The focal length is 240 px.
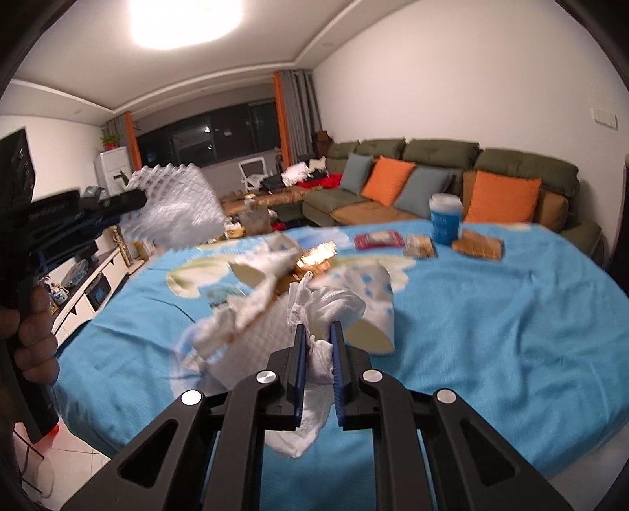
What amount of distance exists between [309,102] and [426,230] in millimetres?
4425

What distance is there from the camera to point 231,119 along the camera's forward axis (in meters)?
3.92

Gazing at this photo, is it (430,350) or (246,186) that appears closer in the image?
(430,350)

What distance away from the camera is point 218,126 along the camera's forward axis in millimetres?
3894

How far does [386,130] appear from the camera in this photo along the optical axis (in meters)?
2.33

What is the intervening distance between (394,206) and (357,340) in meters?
1.73

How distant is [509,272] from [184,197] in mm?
396

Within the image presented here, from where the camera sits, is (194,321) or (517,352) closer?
(517,352)

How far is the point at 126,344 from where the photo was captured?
25.0cm

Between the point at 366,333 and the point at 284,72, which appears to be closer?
the point at 366,333

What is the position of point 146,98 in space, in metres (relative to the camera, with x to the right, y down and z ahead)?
(-2.650, -2.728, 2.305)

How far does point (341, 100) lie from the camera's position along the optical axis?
2.95 m

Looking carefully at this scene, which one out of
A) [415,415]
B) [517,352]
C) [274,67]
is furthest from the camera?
[274,67]

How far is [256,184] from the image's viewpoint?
3.86m

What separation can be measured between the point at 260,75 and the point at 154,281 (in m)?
4.52

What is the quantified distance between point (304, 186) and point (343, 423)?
3069 millimetres

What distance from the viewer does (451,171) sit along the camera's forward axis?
1.38 m

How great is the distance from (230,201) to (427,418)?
3.37 m

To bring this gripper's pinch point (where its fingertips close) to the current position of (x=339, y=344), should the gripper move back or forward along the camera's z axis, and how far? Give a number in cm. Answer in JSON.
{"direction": "back", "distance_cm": 3.2}

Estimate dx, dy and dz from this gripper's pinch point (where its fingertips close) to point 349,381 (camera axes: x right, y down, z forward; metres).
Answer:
(0.010, 0.000, -0.055)

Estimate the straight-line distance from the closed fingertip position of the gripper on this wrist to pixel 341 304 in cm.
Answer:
2.3

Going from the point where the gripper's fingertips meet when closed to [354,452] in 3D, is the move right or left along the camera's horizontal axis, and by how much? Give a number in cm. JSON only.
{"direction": "right", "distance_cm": 2.5}

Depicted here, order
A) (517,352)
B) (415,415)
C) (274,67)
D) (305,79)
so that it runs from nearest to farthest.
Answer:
(415,415) < (517,352) < (274,67) < (305,79)

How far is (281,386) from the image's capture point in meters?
0.08

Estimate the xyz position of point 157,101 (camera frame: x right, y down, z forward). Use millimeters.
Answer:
(-2689, -2907, 2643)

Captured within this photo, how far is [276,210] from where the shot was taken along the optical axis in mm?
2607

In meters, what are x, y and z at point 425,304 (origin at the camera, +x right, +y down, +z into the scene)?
(0.125, 0.037, 0.256)
